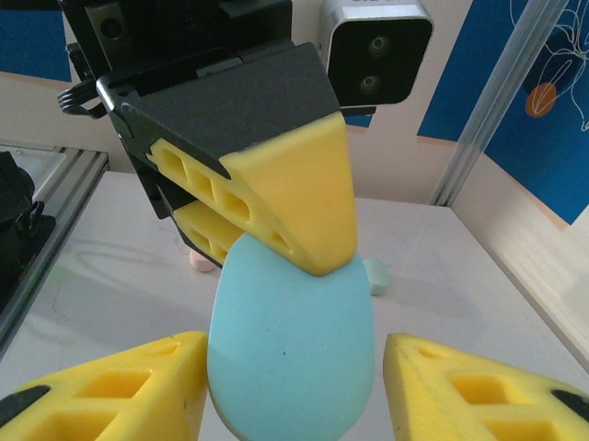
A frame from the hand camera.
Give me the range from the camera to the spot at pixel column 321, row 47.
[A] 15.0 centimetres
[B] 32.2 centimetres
A
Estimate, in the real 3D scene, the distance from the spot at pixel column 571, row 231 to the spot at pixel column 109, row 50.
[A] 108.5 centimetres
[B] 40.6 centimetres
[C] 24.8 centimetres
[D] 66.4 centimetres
D
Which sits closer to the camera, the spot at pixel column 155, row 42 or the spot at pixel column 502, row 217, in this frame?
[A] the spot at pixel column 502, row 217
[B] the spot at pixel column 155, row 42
B
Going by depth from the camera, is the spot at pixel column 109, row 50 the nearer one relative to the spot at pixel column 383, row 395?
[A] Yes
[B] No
A
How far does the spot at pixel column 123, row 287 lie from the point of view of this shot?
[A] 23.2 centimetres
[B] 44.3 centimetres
B
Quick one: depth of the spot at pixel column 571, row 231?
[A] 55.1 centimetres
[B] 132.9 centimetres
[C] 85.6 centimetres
A
